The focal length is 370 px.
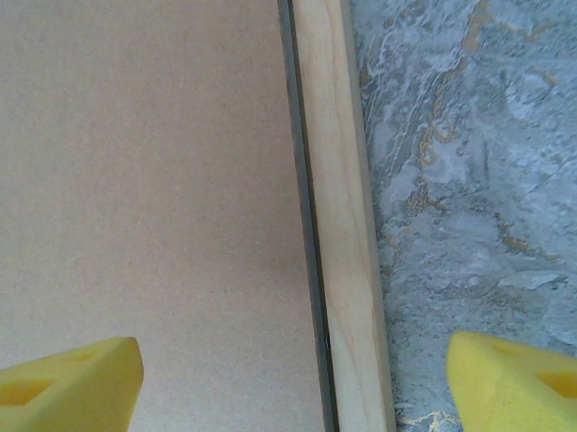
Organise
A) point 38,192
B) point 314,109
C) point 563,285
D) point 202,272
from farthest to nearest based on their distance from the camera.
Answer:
point 38,192
point 202,272
point 314,109
point 563,285

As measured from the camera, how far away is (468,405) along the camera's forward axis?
85 mm

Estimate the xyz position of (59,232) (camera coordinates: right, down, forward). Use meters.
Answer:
(-0.104, 0.007, 0.167)

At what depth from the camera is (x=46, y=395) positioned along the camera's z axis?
6.4 cm

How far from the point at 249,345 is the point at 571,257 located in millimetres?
107

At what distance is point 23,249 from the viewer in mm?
175

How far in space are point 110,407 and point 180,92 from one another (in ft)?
0.359

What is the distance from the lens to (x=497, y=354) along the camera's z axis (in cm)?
7.6

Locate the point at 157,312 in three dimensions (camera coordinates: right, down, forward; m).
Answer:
(-0.054, 0.040, 0.151)

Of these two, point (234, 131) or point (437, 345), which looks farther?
point (234, 131)

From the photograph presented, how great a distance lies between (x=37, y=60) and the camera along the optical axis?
16.6cm

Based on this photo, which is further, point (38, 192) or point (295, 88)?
point (38, 192)

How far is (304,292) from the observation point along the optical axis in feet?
0.426

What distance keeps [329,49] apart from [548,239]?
0.087 m

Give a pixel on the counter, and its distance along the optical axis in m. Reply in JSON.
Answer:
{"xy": [477, 176], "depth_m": 0.108}

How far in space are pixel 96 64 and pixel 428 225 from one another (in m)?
0.149

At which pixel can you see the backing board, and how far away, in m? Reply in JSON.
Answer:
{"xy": [139, 176], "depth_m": 0.151}

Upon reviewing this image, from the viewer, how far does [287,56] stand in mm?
127

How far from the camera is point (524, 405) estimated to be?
2.54 inches
